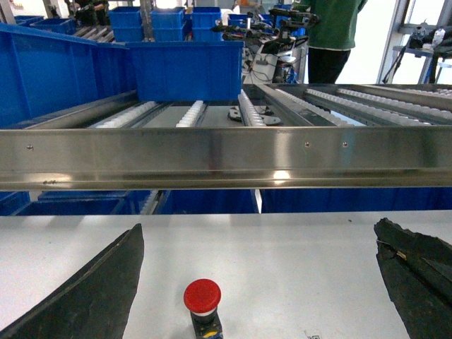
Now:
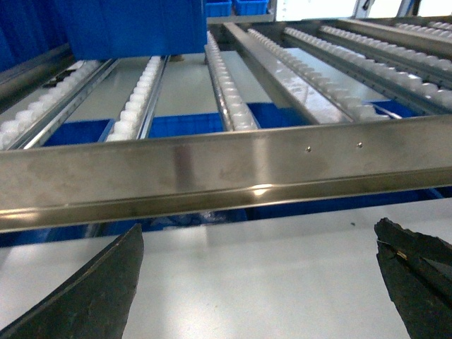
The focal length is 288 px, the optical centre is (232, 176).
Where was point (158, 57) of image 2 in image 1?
[201, 101]
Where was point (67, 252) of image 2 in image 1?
[124, 222]
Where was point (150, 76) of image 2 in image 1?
[196, 110]
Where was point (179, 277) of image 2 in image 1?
[207, 243]
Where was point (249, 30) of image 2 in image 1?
[276, 89]
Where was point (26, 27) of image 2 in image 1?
[109, 76]
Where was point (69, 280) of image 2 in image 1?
on the gripper
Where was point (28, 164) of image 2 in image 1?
[121, 139]
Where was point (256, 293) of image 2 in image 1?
[266, 257]
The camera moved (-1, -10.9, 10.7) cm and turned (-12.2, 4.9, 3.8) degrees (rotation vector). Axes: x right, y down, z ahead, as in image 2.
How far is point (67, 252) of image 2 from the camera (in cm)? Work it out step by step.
Same point in image 1: (124, 222)
Lens distortion: small
With the camera's turn undone = (124, 222) rotated by (12.2, -4.9, -3.8) degrees = (98, 169)
Disparity in y = 169 - 252 = -83 px
Pixels from centre = 169 - 176 = -7 px
Depth = (focal length * move down - pixels from centre * move ahead) / disparity = (288 * (-10.9) - (-7) * 10.7) / (-83) = (-3139.2 - (-74.9)) / (-83) = -3064.3 / (-83) = 36.9 cm
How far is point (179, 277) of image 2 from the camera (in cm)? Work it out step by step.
Same point in image 1: (207, 243)
Lens distortion: small
With the camera's turn undone = (207, 243) rotated by (12.2, -4.9, -3.8) degrees = (185, 183)
Disparity in y = 183 - 277 = -94 px
Pixels from centre = 183 - 176 = 7 px
Depth = (focal length * move down - pixels from centre * move ahead) / disparity = (288 * (-10.9) - 7 * 10.7) / (-94) = (-3139.2 - 74.9) / (-94) = -3214.1 / (-94) = 34.2 cm
